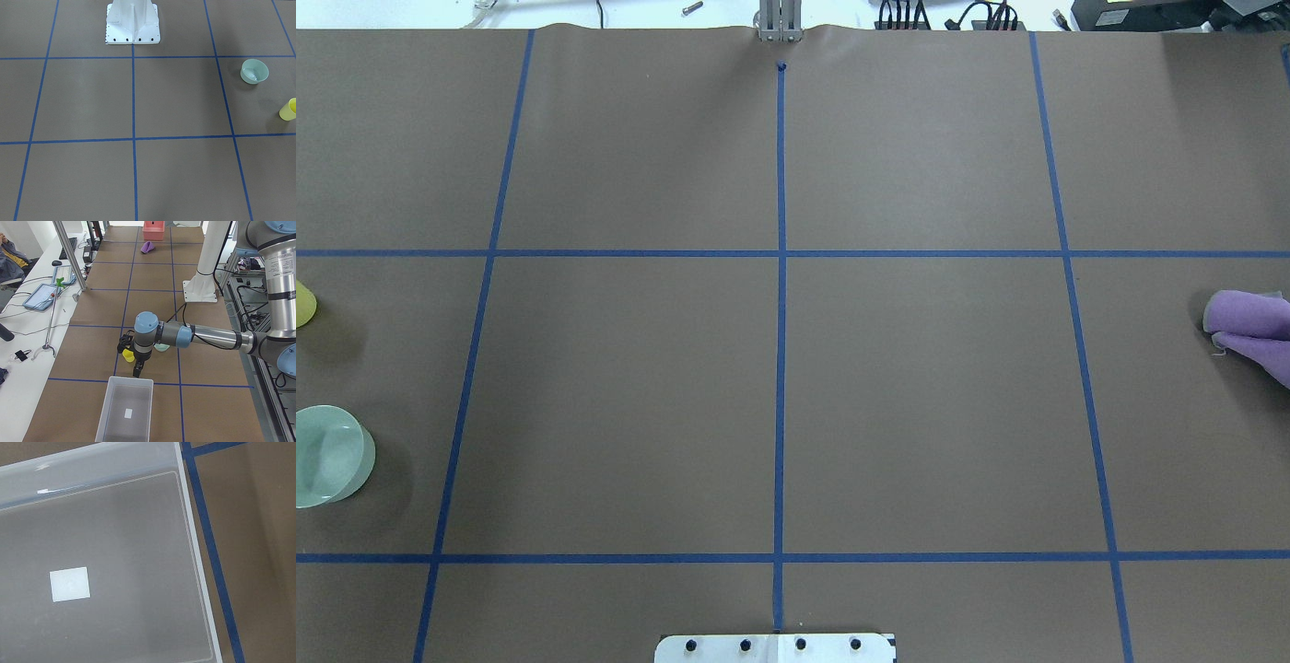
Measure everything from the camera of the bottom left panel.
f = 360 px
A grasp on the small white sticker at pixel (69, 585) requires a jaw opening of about 0.044 m.
